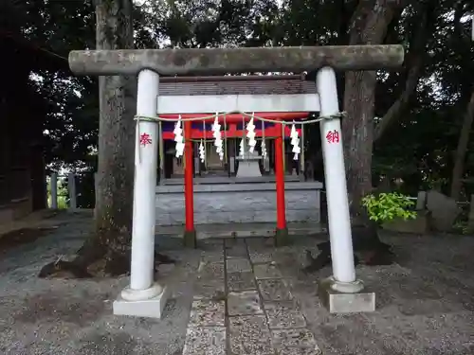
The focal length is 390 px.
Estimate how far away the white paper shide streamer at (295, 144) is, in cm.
415.6
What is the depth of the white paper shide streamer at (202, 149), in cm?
464.8
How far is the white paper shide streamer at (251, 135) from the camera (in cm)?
405.1
